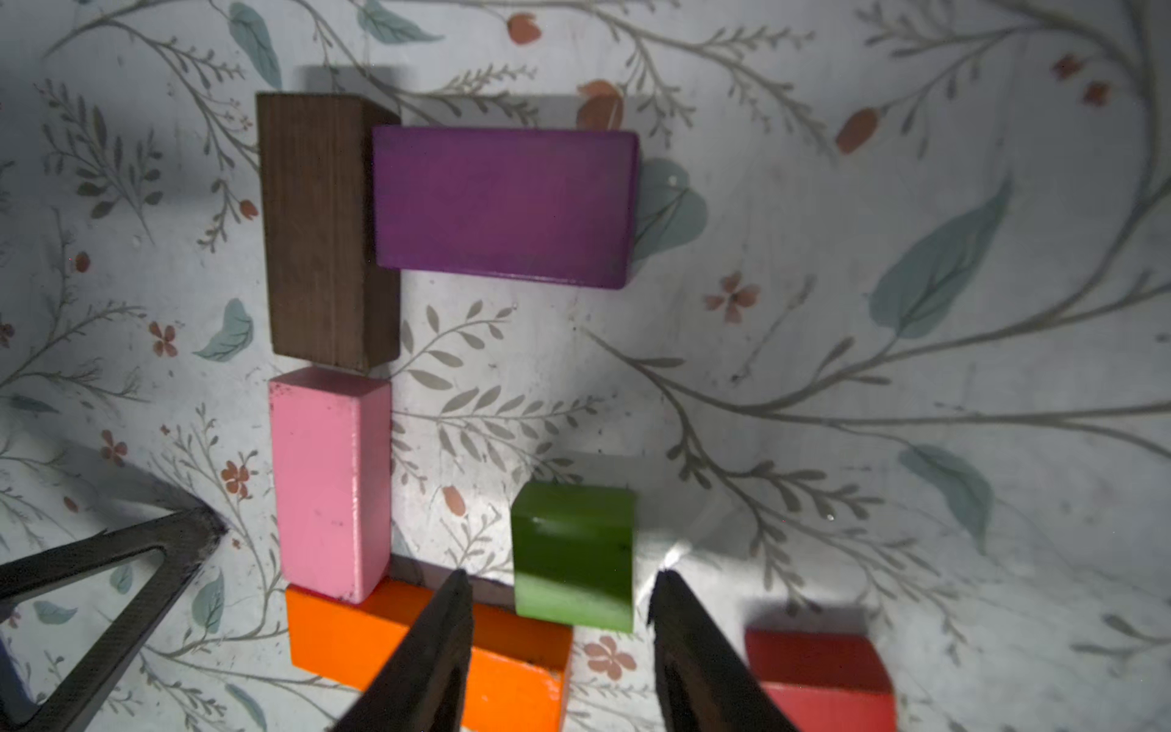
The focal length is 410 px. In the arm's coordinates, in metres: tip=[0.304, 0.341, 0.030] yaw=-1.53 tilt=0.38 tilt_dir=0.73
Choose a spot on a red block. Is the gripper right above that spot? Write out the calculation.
Red block: at (818, 678)
Going straight down, the gripper lands at: (575, 577)
Gap right in the picture ≈ 0.057 m
Gap up in the picture ≈ -0.016 m
Picture right, in the arm's axes = (cos(yaw), sin(yaw)) = (cos(-1.53), sin(-1.53)) = (0.041, -0.999)
Picture up, in the arm's axes = (-sin(yaw), cos(yaw)) = (0.999, 0.041)
Move = gap right × picture right + gap up × picture up = 0.057 × (0.041, -0.999) + (-0.016) × (0.999, 0.041) = (-0.014, -0.058) m
New position = tip + move = (0.304, 0.341) + (-0.014, -0.058) = (0.290, 0.283) m
Length of the move = √((-0.014)² + (-0.058)²) = 0.060 m
Lined up (within 0.02 m)? 0.060 ≥ 0.02, so no
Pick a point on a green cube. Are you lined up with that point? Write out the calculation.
Green cube: at (574, 551)
Going straight down, the gripper lands at: (575, 577)
Gap right in the picture ≈ 0.000 m
Gap up in the picture ≈ 0.007 m
Picture right, in the arm's axes = (cos(yaw), sin(yaw)) = (cos(-1.53), sin(-1.53)) = (0.041, -0.999)
Picture up, in the arm's axes = (-sin(yaw), cos(yaw)) = (0.999, 0.041)
Move = gap right × picture right + gap up × picture up = 0.000 × (0.041, -0.999) + 0.007 × (0.999, 0.041) = (0.007, 0.000) m
New position = tip + move = (0.304, 0.341) + (0.007, 0.000) = (0.311, 0.341) m
Length of the move = √(0.007² + 0.000²) = 0.007 m
Lined up (within 0.02 m)? 0.007 < 0.02, so yes
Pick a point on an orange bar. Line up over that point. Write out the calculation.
Orange bar: at (354, 639)
Going straight down, the gripper lands at: (575, 577)
Gap right in the picture ≈ -0.068 m
Gap up in the picture ≈ -0.034 m
Picture right, in the arm's axes = (cos(yaw), sin(yaw)) = (cos(-1.53), sin(-1.53)) = (0.041, -0.999)
Picture up, in the arm's axes = (-sin(yaw), cos(yaw)) = (0.999, 0.041)
Move = gap right × picture right + gap up × picture up = -0.068 × (0.041, -0.999) + (-0.034) × (0.999, 0.041) = (-0.037, 0.067) m
New position = tip + move = (0.304, 0.341) + (-0.037, 0.067) = (0.267, 0.408) m
Length of the move = √((-0.037)² + 0.067²) = 0.077 m
Already lined up (within 0.02 m)? 0.077 ≥ 0.02, so no
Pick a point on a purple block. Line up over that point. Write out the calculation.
Purple block: at (504, 206)
Going straight down, the gripper lands at: (575, 577)
Gap right in the picture ≈ -0.016 m
Gap up in the picture ≈ 0.081 m
Picture right, in the arm's axes = (cos(yaw), sin(yaw)) = (cos(-1.53), sin(-1.53)) = (0.041, -0.999)
Picture up, in the arm's axes = (-sin(yaw), cos(yaw)) = (0.999, 0.041)
Move = gap right × picture right + gap up × picture up = -0.016 × (0.041, -0.999) + 0.081 × (0.999, 0.041) = (0.080, 0.019) m
New position = tip + move = (0.304, 0.341) + (0.080, 0.019) = (0.384, 0.360) m
Length of the move = √(0.080² + 0.019²) = 0.082 m
Already lined up (within 0.02 m)? 0.082 ≥ 0.02, so no
